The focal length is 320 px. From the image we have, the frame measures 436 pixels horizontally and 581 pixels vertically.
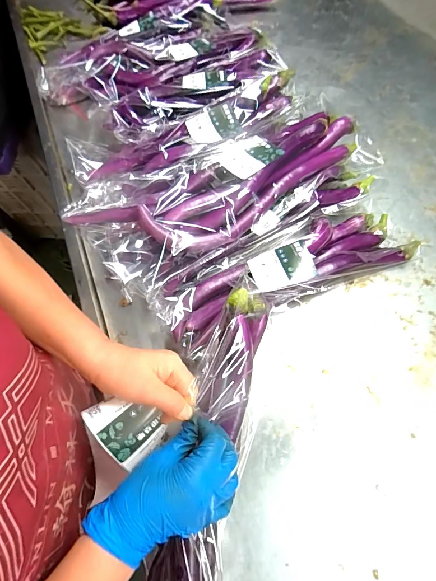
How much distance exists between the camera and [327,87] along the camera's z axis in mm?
632

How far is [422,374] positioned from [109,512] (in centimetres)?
40.7

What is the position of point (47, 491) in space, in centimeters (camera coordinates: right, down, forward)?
(-13.2, 15.6, 24.9)

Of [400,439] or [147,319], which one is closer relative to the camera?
[400,439]

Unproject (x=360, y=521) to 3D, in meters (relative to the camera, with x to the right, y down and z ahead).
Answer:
(0.164, 0.266, 0.372)

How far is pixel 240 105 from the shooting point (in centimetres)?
53.2

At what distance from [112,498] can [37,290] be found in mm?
202

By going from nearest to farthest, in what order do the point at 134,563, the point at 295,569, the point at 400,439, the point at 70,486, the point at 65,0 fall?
the point at 134,563 < the point at 70,486 < the point at 295,569 < the point at 400,439 < the point at 65,0

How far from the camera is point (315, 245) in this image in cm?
43.7

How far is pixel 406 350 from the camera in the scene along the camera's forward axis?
0.447m

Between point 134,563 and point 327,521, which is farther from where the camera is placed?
point 327,521

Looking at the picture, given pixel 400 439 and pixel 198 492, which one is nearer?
pixel 198 492

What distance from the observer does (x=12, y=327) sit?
24.2 centimetres

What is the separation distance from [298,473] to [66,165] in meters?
0.616

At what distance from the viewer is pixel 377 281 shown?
0.484 meters

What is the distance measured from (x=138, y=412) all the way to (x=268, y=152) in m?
0.376

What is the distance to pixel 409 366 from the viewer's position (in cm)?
43.8

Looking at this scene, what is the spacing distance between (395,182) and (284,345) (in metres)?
0.341

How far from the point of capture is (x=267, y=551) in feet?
1.198

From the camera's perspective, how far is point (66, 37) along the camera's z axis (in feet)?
2.405

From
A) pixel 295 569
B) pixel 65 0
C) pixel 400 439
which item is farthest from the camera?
pixel 65 0

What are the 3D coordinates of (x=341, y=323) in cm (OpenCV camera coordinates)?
(17.7, 4.8, 46.1)

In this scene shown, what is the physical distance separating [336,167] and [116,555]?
0.530 metres
